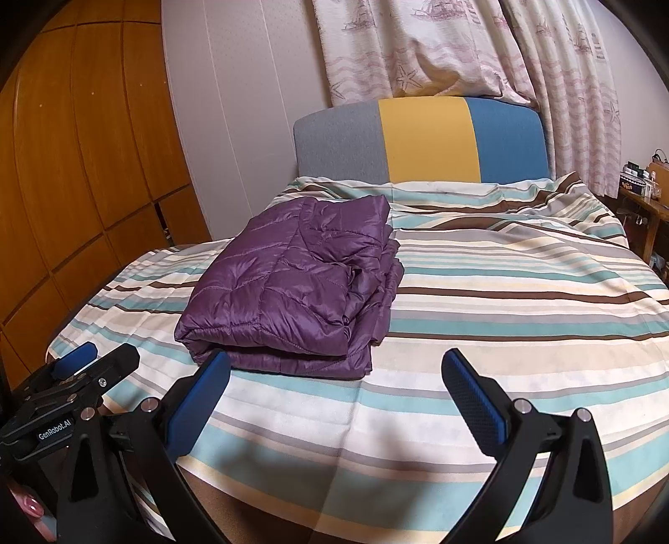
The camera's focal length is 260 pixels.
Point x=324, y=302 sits 24.7 centimetres from the camera.
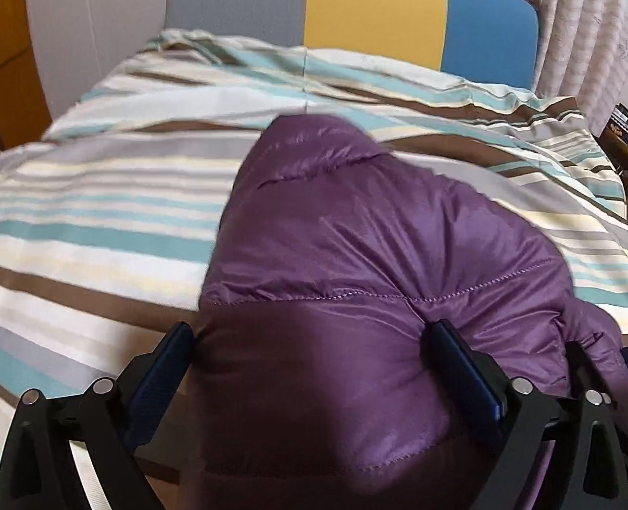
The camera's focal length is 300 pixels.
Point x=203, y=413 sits 9.1 centimetres from the camera.
